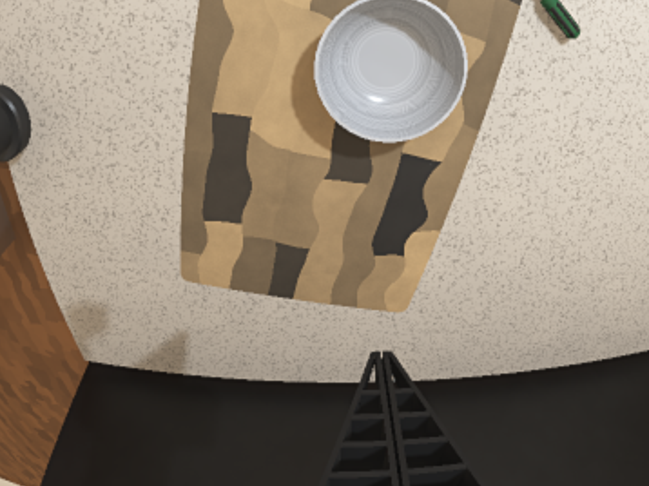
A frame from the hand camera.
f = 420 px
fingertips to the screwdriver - 362 millimeters.
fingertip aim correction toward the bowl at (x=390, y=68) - 39 millimeters to the right and 23 millimeters up.
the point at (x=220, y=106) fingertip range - 324 millimeters.
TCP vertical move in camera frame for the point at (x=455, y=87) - Up.
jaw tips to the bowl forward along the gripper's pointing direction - 299 millimeters.
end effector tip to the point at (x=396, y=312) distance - 429 millimeters.
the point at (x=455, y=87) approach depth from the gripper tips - 268 millimeters.
